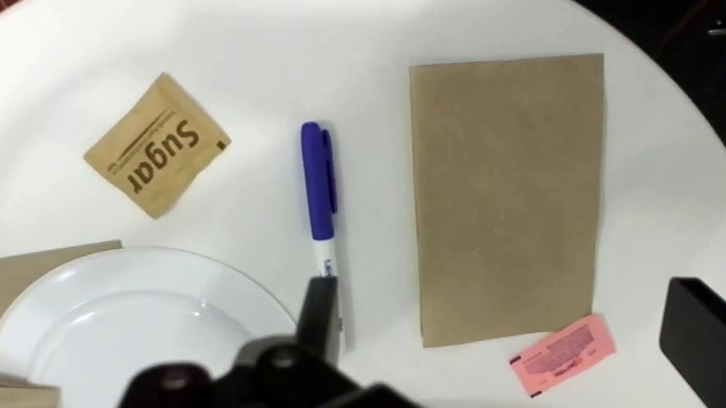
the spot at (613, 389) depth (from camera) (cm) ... 37.9
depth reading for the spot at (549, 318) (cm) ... 36.3
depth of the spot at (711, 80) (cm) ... 111.0
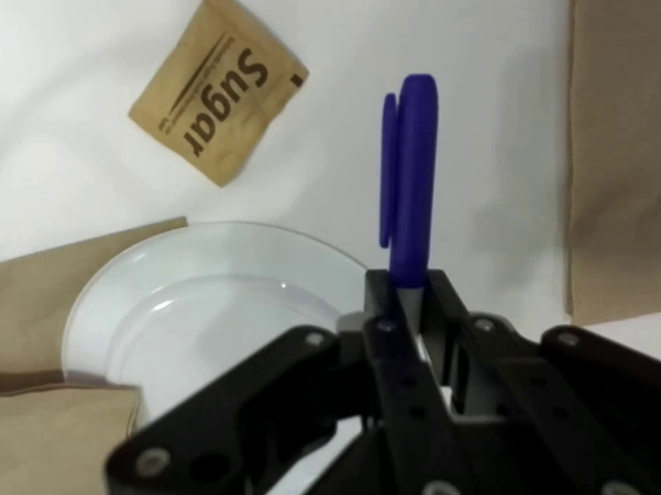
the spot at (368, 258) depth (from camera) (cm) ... 23.1
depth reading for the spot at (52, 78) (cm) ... 20.1
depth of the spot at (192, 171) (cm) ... 21.6
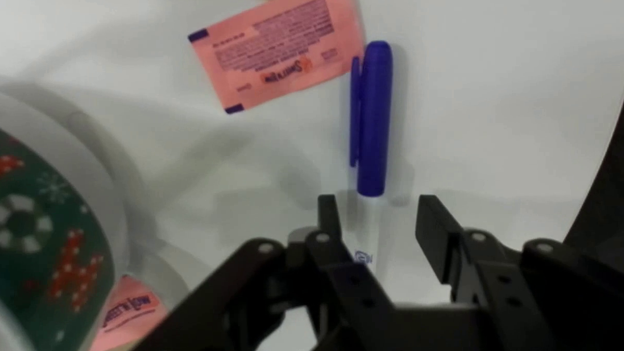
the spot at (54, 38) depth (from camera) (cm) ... 14.3
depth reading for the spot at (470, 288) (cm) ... 10.7
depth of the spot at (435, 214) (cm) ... 14.7
